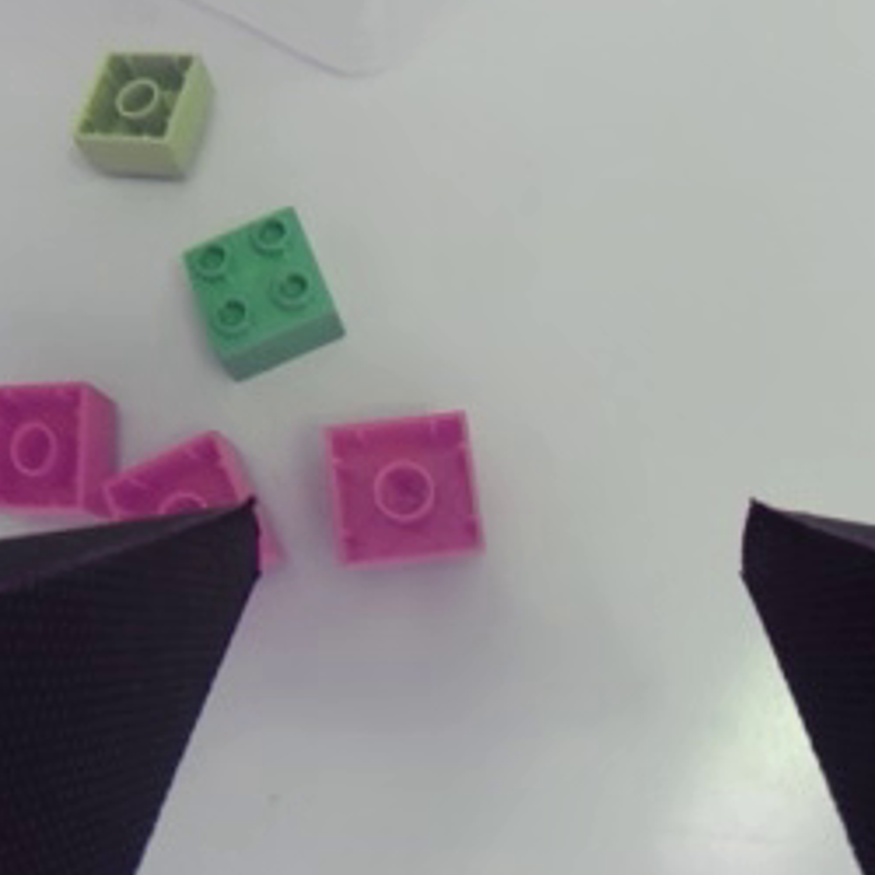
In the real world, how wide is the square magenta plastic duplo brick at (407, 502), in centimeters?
3.1 centimeters wide.
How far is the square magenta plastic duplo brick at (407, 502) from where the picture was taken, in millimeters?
It's about 170 millimeters away.
